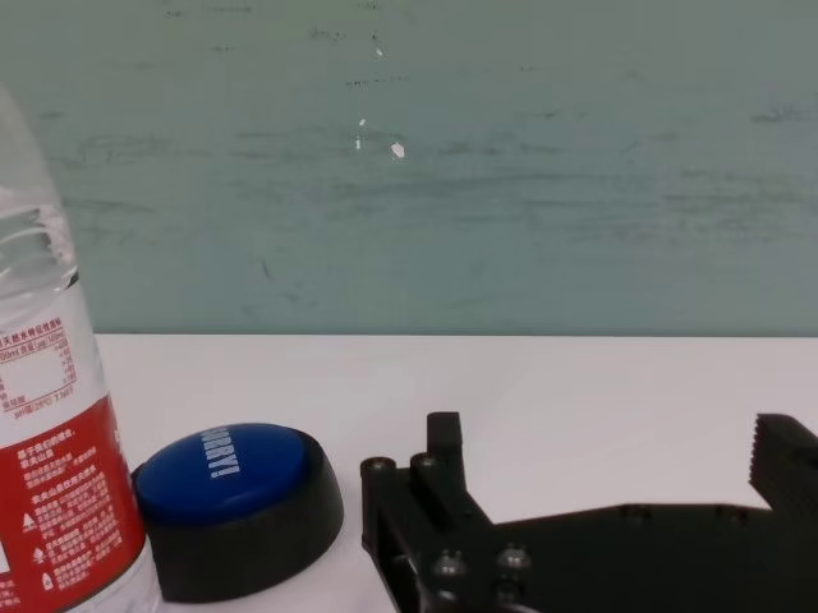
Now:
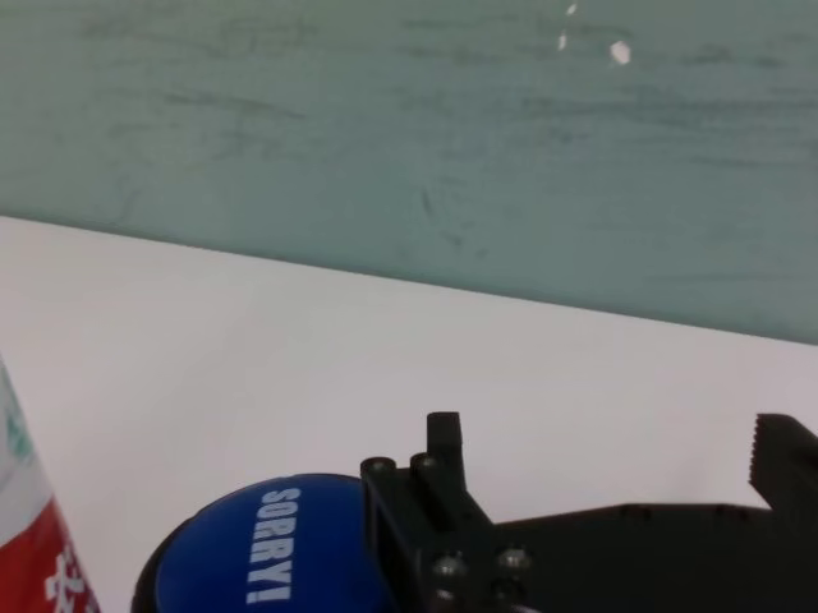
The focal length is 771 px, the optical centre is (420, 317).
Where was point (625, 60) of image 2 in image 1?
[402, 155]
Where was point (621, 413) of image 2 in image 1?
[429, 388]
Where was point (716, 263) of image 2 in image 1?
[479, 289]
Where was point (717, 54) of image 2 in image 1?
[459, 148]
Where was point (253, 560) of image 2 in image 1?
[206, 458]
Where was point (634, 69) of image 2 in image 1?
[409, 161]
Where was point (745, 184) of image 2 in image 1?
[489, 232]
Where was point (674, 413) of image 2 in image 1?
[463, 383]
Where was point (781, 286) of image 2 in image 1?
[522, 300]
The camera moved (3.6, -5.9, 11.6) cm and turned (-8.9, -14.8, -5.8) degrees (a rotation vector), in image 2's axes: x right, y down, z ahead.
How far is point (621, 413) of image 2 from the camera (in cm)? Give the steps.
Same point in image 1: (429, 388)
Lens distortion: small
With the camera's turn undone = (429, 388) rotated by (8.9, 14.8, 5.8) degrees = (632, 279)
Parallax in y = 279 - 413 = -134 px
Pixels from centre = 279 - 317 = -38 px
Depth = (focal length × move down - pixels from centre × move ahead) / parallax = (771 × (-5.9) - (-38) × 11.6) / (-134) = (-4548.9 - (-440.8)) / (-134) = -4108.1 / (-134) = 30.7 cm
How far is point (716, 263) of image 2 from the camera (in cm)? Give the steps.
Same point in image 1: (479, 289)
Lens distortion: small
With the camera's turn undone = (479, 289) rotated by (8.9, 14.8, 5.8) degrees = (700, 179)
Parallax in y = 179 - 263 = -84 px
Pixels from centre = 179 - 317 = -138 px
Depth = (focal length × move down - pixels from centre × move ahead) / parallax = (771 × (-5.9) - (-138) × 11.6) / (-84) = (-4548.9 - (-1600.8)) / (-84) = -2948.1 / (-84) = 35.1 cm
